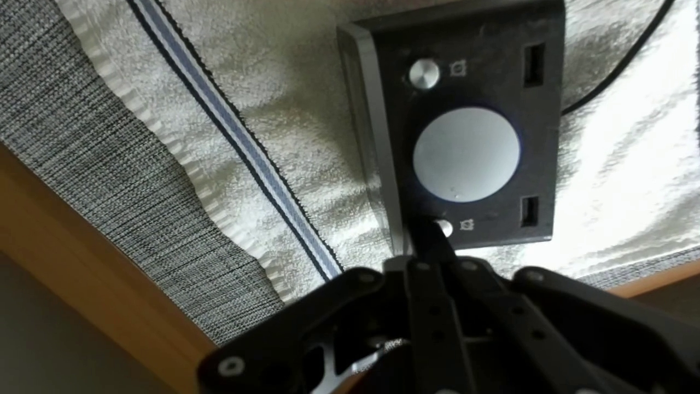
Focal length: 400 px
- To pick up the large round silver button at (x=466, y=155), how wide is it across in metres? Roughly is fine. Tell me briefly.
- Around 0.04m, I'd say.
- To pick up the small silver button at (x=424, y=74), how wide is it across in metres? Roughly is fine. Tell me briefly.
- Around 0.01m, I'd say.
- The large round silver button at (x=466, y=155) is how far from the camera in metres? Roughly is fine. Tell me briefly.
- It's about 0.15m away.
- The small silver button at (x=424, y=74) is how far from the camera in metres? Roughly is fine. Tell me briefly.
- That's 0.14m.
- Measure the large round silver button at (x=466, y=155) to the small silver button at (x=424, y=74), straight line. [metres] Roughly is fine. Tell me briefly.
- Estimated: 0.03m.
